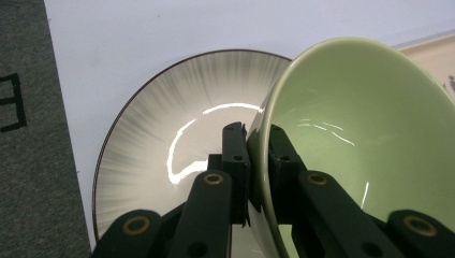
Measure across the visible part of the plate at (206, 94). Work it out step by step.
Actual size ~ 14.1 cm
Edge pixels: (94, 223), (242, 51)
Apparent size = sqrt((242 - 94)**2 + (223 - 51)**2) = 227 px
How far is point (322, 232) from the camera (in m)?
0.055
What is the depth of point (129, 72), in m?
0.178
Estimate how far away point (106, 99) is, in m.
0.169
